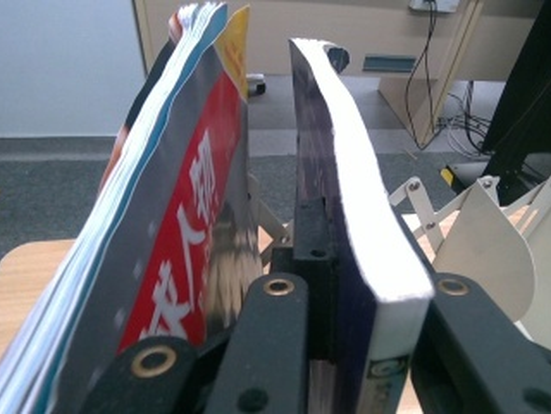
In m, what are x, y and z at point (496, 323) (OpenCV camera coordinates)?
(0.037, 0.019, 0.059)

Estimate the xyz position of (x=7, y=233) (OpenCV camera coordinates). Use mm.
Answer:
(-854, 85, 1256)

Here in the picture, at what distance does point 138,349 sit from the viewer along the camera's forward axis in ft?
0.205

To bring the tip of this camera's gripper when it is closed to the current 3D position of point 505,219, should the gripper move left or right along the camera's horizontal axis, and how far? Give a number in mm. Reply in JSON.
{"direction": "right", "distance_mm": 154}

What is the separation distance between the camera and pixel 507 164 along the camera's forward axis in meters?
1.427

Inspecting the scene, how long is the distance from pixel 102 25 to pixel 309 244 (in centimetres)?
140.1

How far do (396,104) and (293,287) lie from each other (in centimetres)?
193.6

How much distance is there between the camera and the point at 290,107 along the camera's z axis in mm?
1889

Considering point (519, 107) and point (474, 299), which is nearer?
point (474, 299)

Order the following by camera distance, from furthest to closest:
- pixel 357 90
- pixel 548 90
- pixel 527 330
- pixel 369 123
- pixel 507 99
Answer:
pixel 357 90 > pixel 369 123 > pixel 507 99 > pixel 548 90 > pixel 527 330

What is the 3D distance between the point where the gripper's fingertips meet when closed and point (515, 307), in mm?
231

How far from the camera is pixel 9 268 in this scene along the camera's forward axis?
0.387 meters

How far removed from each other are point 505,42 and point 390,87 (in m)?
0.591

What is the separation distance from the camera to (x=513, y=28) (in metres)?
1.396

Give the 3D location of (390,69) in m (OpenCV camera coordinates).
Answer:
(0.461, -0.550, 1.467)

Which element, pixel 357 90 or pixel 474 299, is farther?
pixel 357 90

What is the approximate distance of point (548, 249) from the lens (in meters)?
0.332

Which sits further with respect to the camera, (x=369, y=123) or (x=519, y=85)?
(x=369, y=123)

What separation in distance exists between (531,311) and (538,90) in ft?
3.942

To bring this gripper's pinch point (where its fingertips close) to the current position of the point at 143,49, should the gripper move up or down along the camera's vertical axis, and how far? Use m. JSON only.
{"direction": "up", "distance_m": 0.538}

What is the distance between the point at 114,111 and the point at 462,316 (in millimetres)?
1567

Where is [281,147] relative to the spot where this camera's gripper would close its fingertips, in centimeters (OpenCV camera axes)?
(1.1, -26.7, 152.6)

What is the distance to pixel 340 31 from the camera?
134.0cm

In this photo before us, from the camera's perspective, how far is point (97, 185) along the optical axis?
1.434 m

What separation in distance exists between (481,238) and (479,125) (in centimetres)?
183.6

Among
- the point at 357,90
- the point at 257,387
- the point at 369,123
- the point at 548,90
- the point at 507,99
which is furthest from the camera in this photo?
the point at 357,90

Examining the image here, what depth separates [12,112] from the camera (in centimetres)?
141.6
